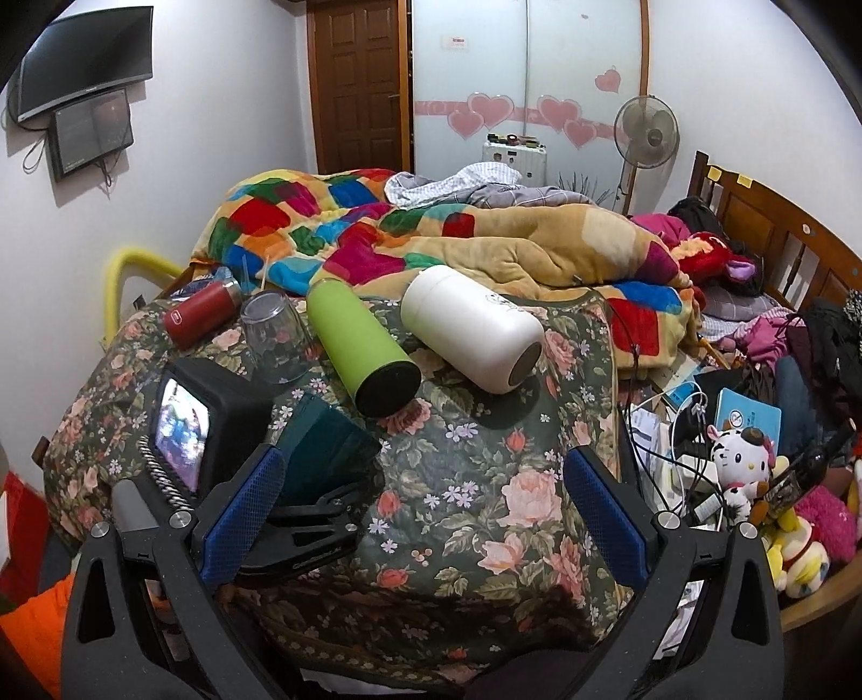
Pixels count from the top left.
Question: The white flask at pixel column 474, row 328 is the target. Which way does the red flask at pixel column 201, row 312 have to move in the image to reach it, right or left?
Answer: Right.

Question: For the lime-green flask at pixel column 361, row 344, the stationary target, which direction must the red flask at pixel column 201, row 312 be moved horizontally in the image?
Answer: Right.

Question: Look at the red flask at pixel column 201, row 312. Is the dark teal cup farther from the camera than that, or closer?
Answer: Closer.

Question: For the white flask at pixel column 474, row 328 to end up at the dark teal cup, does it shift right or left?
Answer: Left.

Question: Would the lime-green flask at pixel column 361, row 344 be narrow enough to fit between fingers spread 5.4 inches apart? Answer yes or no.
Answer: Yes.

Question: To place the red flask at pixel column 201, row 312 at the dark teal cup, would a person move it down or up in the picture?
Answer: Down.

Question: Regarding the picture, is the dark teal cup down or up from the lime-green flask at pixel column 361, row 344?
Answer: Down.

